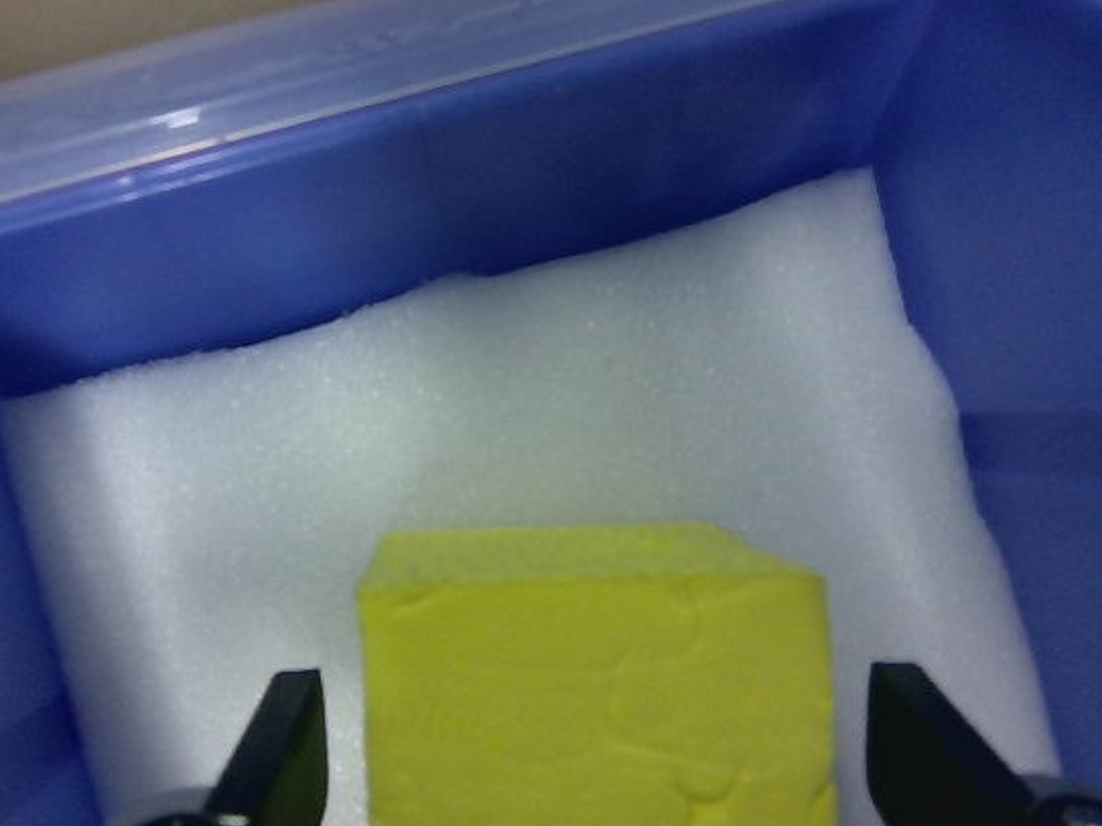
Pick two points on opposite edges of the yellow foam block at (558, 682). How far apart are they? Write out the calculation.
Real size: about 5.6 cm
Opposite edges: (366, 682), (831, 682)
Size in the image = 831 - 366 = 465 px
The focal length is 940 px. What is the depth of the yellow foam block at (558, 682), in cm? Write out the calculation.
Distance from the camera = focal length * real size / size in the image = 940 * 5.6 / 465 = 11.3 cm
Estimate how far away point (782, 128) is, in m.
0.170
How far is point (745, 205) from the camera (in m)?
0.183
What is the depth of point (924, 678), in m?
0.133
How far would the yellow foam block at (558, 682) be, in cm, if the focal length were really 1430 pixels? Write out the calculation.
Distance from the camera = focal length * real size / size in the image = 1430 * 5.6 / 465 = 17.2 cm
